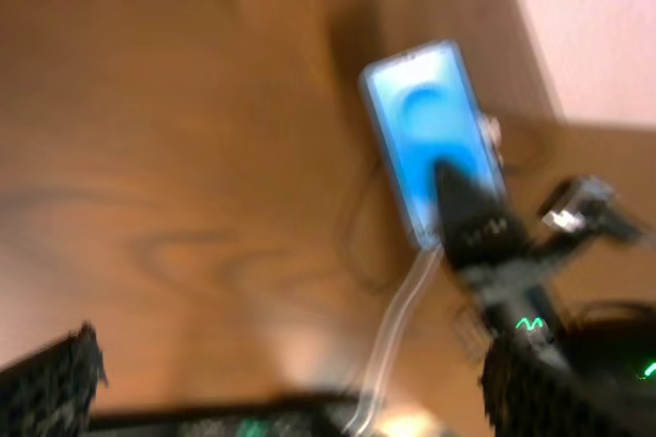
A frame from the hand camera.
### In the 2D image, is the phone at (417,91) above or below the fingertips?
above

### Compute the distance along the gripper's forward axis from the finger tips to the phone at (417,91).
around 0.254 m

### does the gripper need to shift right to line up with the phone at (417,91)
yes

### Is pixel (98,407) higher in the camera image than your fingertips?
no

